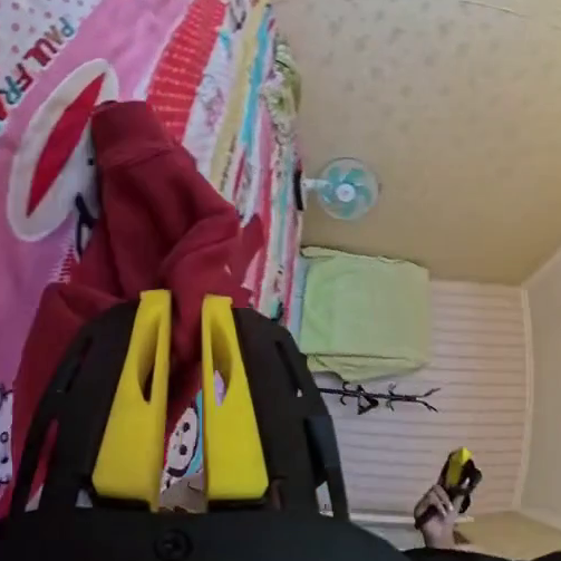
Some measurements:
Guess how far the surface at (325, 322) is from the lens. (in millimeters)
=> 2543 millimeters
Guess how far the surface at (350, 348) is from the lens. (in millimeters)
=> 2512 millimeters
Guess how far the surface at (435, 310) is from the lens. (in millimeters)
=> 2946 millimeters
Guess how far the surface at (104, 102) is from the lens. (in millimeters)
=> 244 millimeters
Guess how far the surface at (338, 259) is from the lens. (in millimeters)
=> 2744 millimeters
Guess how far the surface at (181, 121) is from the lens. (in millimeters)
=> 397 millimeters
